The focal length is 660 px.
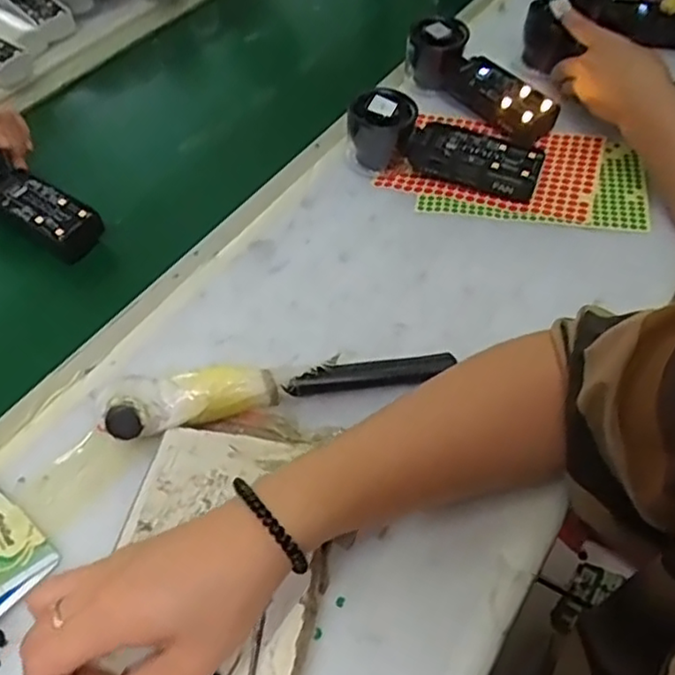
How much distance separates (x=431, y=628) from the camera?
0.35 m

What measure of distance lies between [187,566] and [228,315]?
23.7cm

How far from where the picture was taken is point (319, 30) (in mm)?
1234

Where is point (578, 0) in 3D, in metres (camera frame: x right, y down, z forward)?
(0.247, -0.345, 0.678)

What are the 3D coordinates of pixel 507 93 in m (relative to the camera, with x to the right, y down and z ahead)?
(0.155, -0.222, 0.602)

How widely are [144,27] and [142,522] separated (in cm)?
66.0

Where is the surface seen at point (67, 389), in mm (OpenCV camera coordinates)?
(-188, 36, 461)

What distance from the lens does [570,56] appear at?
1.995 feet

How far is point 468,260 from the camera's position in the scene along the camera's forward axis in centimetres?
52.4

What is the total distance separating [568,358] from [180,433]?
0.23 metres

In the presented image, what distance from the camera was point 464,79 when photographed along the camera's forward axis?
0.62 m

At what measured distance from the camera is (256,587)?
29.6cm

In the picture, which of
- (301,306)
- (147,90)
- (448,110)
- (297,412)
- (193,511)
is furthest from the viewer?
(147,90)

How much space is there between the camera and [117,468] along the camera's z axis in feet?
1.36

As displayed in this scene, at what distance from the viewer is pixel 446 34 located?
2.072 ft

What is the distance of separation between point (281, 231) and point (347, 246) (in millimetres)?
56

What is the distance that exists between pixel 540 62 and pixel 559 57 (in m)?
0.03

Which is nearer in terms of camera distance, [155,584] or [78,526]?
[155,584]

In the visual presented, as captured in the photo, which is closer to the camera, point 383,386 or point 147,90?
point 383,386

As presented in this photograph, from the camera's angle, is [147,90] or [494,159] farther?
[147,90]

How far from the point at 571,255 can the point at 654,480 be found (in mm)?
261

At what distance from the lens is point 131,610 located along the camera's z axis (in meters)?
0.28

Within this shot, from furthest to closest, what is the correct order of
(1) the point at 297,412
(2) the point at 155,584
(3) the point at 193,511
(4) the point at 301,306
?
(4) the point at 301,306
(1) the point at 297,412
(3) the point at 193,511
(2) the point at 155,584
